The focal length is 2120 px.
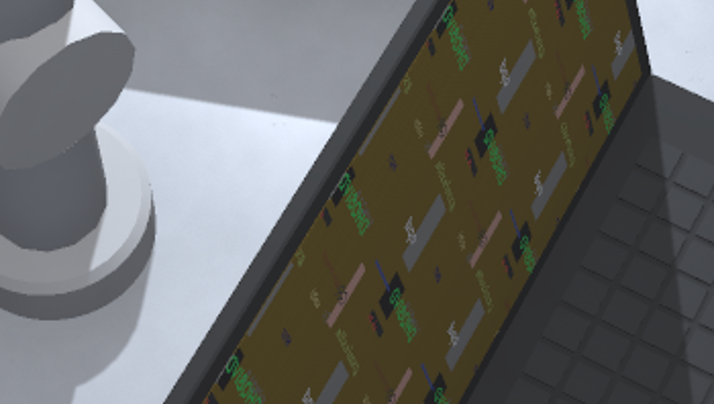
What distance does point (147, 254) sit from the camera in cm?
93.4

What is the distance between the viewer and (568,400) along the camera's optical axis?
0.901m

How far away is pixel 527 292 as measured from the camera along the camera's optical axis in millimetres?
922

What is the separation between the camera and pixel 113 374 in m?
0.918

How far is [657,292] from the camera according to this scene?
3.030ft

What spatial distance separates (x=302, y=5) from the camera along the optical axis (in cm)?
100.2

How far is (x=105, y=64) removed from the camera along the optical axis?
78.7 centimetres

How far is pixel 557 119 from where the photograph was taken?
2.931ft

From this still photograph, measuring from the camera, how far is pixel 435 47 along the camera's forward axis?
0.775m

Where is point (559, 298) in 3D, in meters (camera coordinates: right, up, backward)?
(0.088, -0.042, -0.922)
